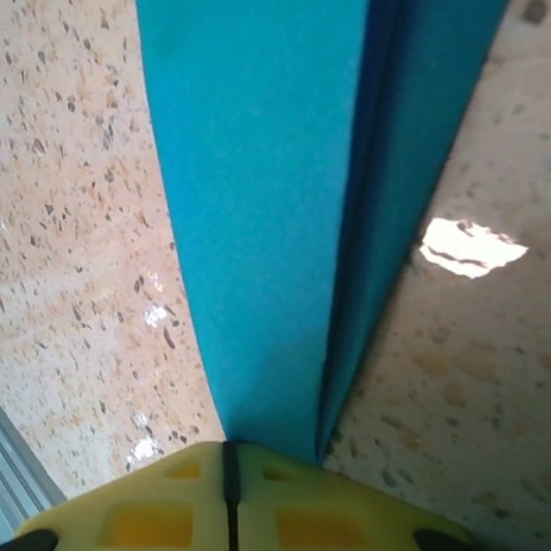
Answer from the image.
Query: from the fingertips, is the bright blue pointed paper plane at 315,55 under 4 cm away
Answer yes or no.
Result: no
